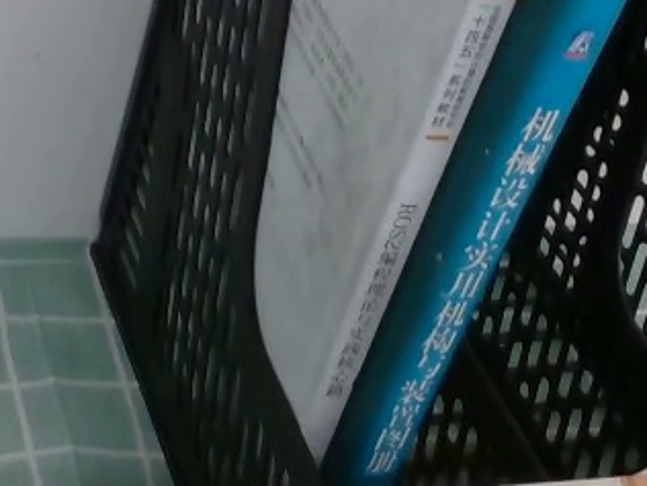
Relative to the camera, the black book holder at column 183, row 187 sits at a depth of 50.6 centimeters.
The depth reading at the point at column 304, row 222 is 40.3 centimeters.
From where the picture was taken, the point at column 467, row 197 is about 33.8 centimeters away.
